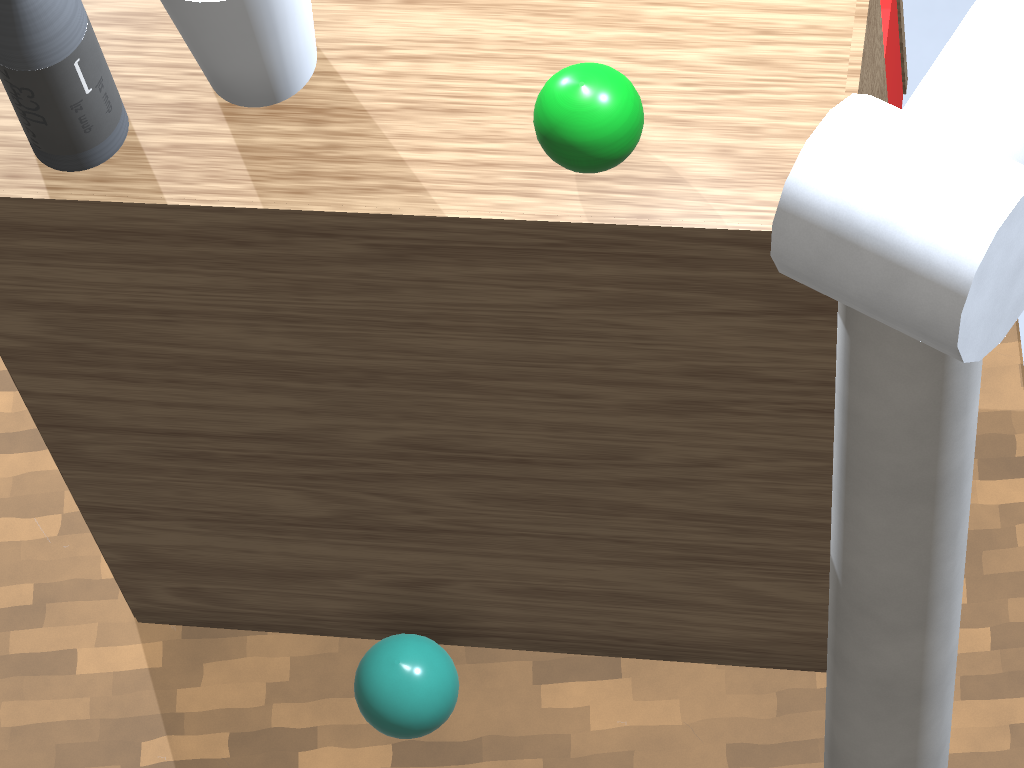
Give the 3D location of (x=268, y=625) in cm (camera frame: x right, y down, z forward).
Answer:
(-15.9, 15.8, 208.3)

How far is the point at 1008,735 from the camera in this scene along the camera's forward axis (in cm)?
197.5

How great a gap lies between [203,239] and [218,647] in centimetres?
46.5

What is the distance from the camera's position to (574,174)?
164.8 cm

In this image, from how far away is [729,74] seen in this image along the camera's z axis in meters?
1.668

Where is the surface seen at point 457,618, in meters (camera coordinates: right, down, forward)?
(-0.035, 0.150, 2.032)

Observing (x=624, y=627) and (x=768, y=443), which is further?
(x=624, y=627)

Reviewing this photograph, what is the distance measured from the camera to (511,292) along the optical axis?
1.697 meters

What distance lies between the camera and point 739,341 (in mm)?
1703

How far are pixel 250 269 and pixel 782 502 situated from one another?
0.348 m

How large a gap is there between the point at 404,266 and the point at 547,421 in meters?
0.161

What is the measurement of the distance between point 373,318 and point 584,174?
0.164 metres

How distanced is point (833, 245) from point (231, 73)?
1.423ft

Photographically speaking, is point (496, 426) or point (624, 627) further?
point (624, 627)

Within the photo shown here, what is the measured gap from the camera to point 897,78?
1997 mm

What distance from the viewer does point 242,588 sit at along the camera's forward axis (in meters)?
2.044

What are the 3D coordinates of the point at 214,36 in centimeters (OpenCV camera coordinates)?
(-15.3, -17.9, 163.9)

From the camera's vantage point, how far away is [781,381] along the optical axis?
68.13 inches

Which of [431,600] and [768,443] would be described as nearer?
[768,443]

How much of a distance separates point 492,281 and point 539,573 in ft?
1.059

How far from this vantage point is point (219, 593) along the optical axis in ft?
6.741
